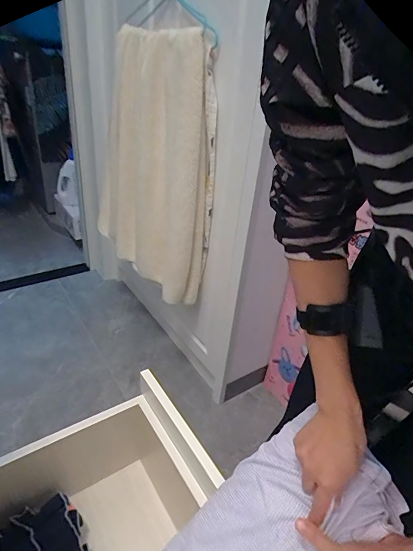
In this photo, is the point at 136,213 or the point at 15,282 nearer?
the point at 136,213

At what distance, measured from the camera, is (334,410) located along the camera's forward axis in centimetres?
42.5

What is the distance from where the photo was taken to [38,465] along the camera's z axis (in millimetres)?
694

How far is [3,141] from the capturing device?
5.947ft

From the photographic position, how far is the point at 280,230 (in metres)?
0.433

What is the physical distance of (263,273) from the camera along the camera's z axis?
967 millimetres

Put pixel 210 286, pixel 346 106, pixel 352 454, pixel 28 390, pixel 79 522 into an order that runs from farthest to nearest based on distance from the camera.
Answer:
pixel 28 390 → pixel 210 286 → pixel 79 522 → pixel 352 454 → pixel 346 106

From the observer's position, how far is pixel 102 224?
126.6 centimetres

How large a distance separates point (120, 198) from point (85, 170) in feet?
1.798

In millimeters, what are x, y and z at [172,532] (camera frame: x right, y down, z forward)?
(-74, 566, 798)

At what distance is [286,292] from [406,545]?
0.732 meters

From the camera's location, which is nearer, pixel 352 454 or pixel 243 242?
pixel 352 454

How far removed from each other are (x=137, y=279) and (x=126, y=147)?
0.442 meters

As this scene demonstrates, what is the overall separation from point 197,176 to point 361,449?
673 mm

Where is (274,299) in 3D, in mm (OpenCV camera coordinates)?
(200, 72, 1068)

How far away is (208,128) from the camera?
2.771 feet

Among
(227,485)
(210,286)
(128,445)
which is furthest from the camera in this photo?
(210,286)

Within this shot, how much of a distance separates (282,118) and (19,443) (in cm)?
107.5

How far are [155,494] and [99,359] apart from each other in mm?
546

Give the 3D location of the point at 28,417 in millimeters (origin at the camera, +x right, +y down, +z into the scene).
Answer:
(-515, 412, 1052)

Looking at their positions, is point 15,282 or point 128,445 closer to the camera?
point 128,445

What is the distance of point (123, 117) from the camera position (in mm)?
1038

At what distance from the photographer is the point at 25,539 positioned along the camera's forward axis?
0.636 m
